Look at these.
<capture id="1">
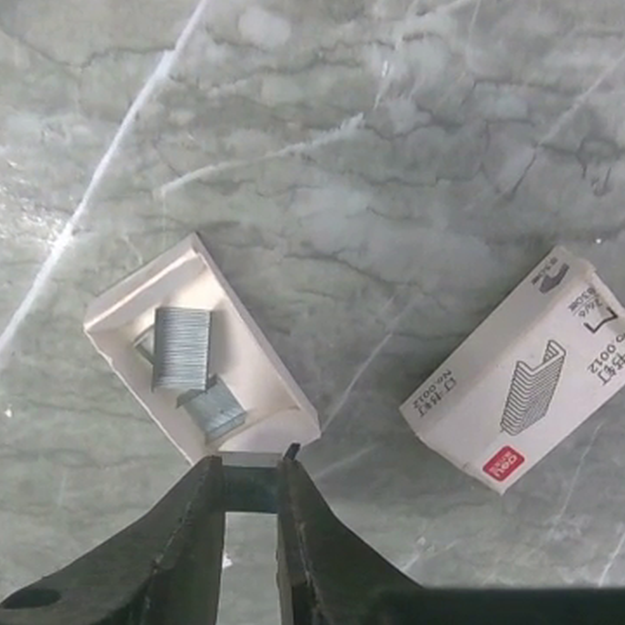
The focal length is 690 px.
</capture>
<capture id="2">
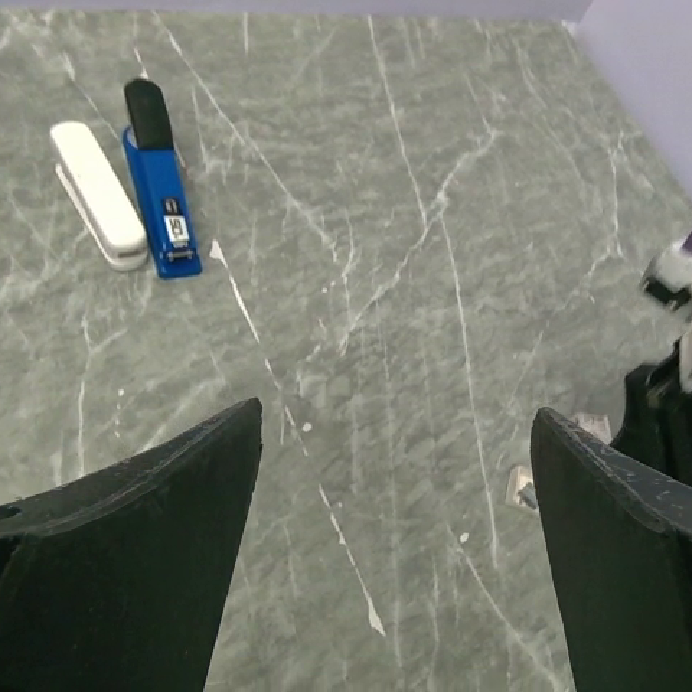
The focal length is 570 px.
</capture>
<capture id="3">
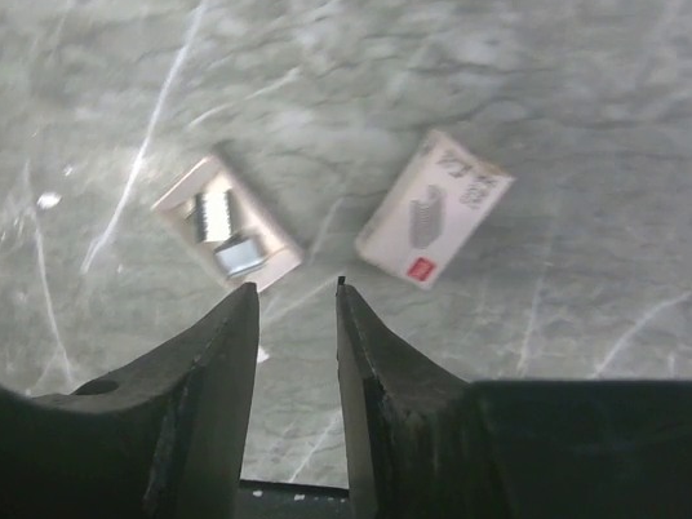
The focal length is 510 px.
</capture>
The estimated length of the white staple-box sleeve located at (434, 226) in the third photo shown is 5.1cm.
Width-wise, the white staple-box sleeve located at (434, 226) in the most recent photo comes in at 3.3cm.
